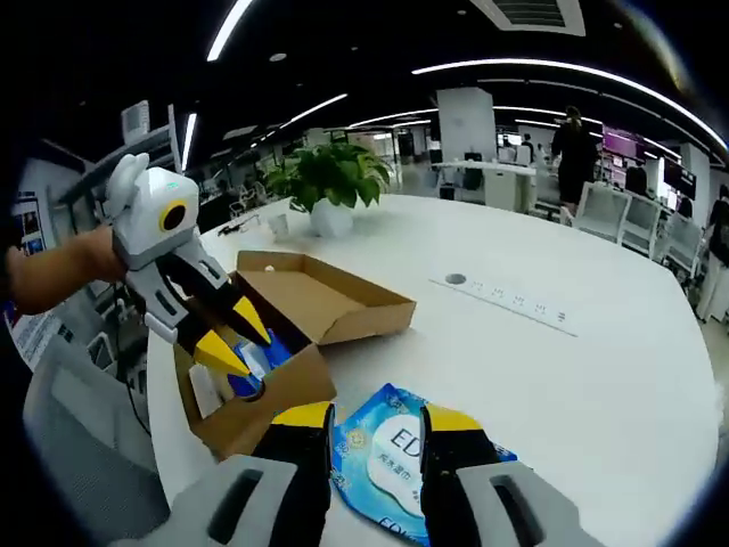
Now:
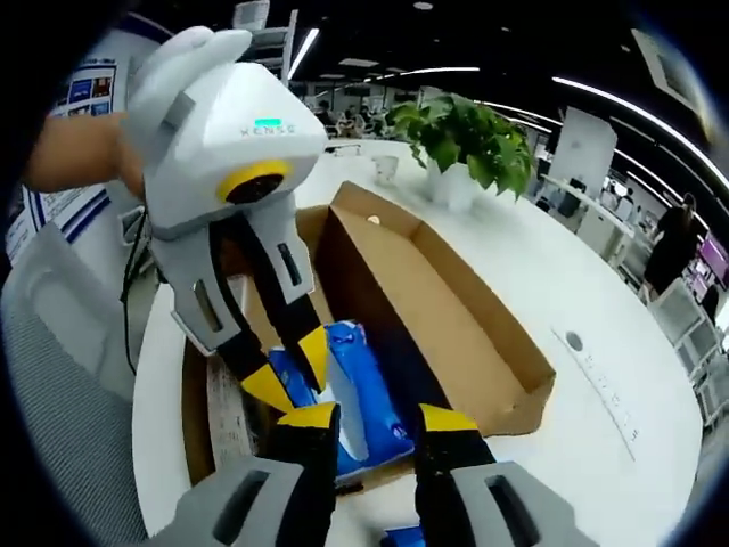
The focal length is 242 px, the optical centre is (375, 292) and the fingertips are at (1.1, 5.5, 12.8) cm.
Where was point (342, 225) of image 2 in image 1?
[246, 280]
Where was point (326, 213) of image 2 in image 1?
[235, 276]
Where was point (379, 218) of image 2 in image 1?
[273, 265]
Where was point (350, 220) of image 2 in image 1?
[251, 275]
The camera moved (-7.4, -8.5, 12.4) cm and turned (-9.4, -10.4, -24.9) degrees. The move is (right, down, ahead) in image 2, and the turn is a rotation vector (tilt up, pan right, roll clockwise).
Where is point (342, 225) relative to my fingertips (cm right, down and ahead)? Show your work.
Match in image 1: (246, 280)
Lens distortion: too large to triangulate
Depth by eye ≈ 25.3 cm
Right of the camera ≈ -3.6 cm
Down from the camera ≈ -7.4 cm
Offset = (right, down, depth) - fingertips = (-3.6, -7.4, 25.3) - (1.1, 5.5, 12.8) = (-4.7, -12.9, 12.5) cm
Would the fingertips close on that exact spot? no
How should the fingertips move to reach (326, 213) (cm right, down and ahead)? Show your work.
Match in image 1: (235, 276)
Lens distortion: too large to triangulate
Depth by eye ≈ 29.3 cm
Right of the camera ≈ -6.3 cm
Down from the camera ≈ -10.1 cm
Offset = (right, down, depth) - fingertips = (-6.3, -10.1, 29.3) - (1.1, 5.5, 12.8) = (-7.4, -15.6, 16.5) cm
Would the fingertips close on that exact spot? no
